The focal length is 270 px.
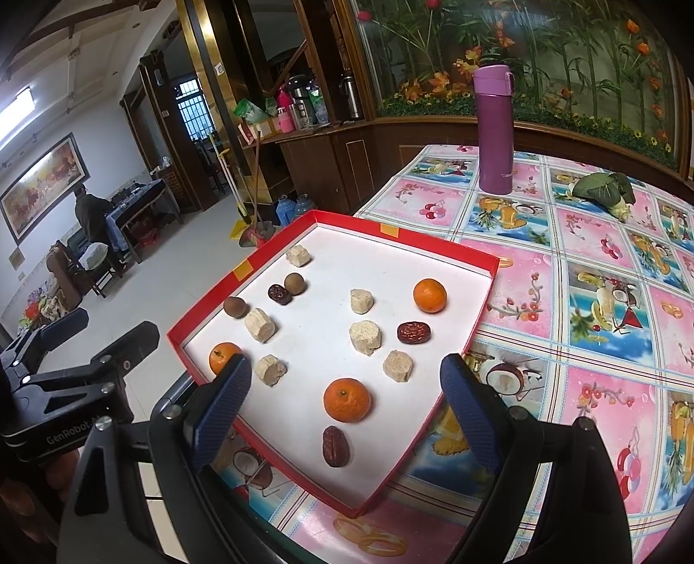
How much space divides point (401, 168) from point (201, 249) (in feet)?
6.417

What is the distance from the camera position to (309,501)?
141 millimetres

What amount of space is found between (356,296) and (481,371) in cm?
13.1

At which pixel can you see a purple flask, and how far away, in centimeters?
(494, 129), 32.3 centimeters

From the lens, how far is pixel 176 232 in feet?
9.675

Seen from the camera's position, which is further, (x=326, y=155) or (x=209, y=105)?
(x=209, y=105)

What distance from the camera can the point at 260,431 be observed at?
0.184 metres

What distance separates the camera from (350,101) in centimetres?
133.7

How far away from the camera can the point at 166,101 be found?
88.10 inches

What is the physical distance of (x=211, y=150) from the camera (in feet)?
11.179

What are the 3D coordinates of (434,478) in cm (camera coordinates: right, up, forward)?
(6.0, -13.2, 13.9)

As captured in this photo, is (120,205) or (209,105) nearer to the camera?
(209,105)

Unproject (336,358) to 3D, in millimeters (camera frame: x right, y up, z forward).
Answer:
(-9, -66, 224)

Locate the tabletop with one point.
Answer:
(588, 348)

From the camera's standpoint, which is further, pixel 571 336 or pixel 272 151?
pixel 272 151

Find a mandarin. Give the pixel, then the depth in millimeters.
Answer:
[347, 399], 166 millimeters

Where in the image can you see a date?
[336, 445]

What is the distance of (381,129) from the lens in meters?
1.286

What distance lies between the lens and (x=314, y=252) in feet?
1.124

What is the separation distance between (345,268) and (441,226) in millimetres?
153

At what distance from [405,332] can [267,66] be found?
2.342 metres
